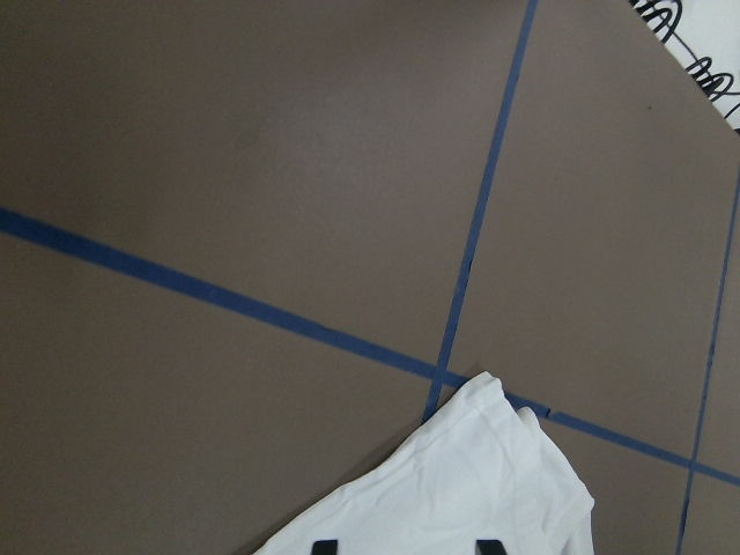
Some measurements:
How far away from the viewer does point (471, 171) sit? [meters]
0.386 m

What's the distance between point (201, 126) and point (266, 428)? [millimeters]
161 mm

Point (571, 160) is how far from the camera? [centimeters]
45.6 cm

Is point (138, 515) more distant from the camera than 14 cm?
yep

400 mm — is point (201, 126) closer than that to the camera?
yep

